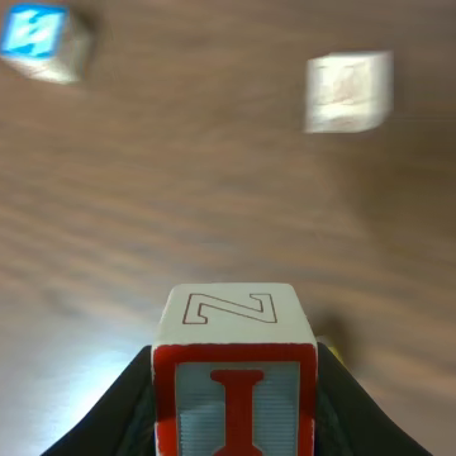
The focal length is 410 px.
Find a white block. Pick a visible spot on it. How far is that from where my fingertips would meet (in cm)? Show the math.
Where the fingertips would meet: at (227, 377), depth ≈ 9.5 cm
White block: at (348, 76), depth ≈ 19.7 cm
Forward = object depth − fingertip depth = 19.7 − 9.5 = 10.2 cm
Right of the fingertips ≈ 5.8 cm
Down from the fingertips ≈ -10.7 cm
Straight-line distance = √(forward² + right² + down²) = √(10.2² + 5.8² + (-10.7)²) = 15.9 cm
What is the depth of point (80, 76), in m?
0.250
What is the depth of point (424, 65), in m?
0.223
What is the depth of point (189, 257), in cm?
23.1
